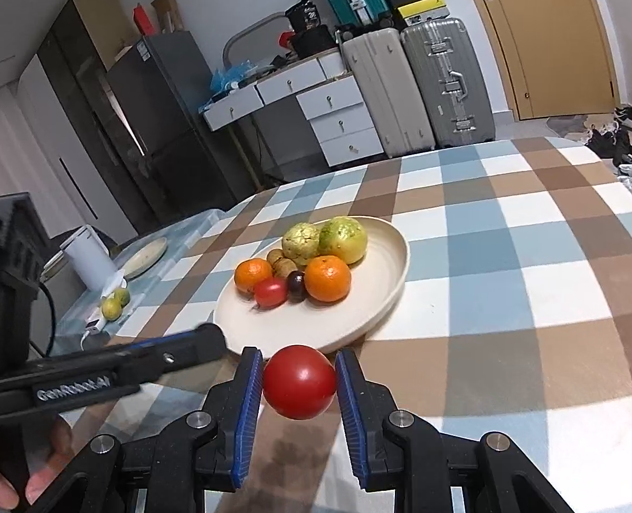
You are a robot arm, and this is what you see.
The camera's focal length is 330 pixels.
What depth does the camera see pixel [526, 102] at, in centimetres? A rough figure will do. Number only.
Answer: 193
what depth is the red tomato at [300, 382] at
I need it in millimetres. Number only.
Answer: 109
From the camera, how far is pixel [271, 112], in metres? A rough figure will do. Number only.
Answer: 2.46
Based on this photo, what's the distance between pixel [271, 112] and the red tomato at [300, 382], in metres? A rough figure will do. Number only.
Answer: 2.67
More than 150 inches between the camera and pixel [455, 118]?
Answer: no
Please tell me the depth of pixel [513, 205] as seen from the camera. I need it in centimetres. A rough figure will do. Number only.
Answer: 32
